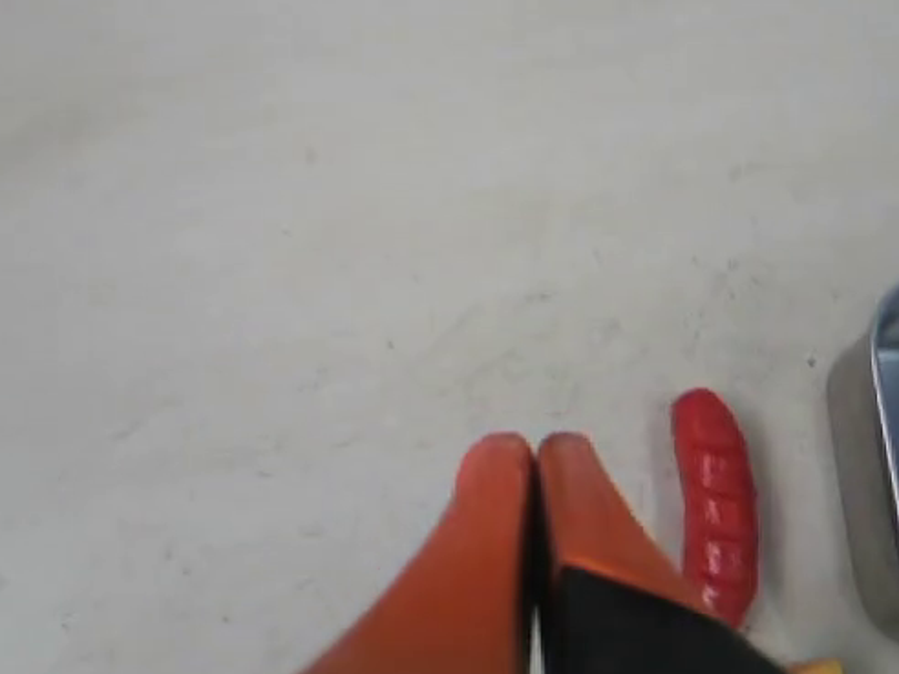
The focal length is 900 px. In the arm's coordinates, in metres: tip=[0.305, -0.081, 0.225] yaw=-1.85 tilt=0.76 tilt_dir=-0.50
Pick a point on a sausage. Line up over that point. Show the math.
Sausage: at (719, 563)
Going straight down, the gripper lands at: (399, 584)
Error right in the picture ≈ 0.110 m
Error up in the picture ≈ 0.007 m
Picture right, in the arm's axes = (cos(yaw), sin(yaw)) = (cos(-1.85), sin(-1.85)) = (-0.276, -0.961)
Picture up, in the arm's axes = (-sin(yaw), cos(yaw)) = (0.961, -0.276)
Move = error right × picture right + error up × picture up = 0.110 × (-0.276, -0.961) + 0.007 × (0.961, -0.276) = (-0.024, -0.108) m
Target = tip + move = (0.305, -0.081) + (-0.024, -0.108) = (0.281, -0.189) m
Distance to move = √((-0.024)² + (-0.108)²) = 0.111 m
Lined up before moving (within 0.02 m)? 0.111 ≥ 0.02, so no
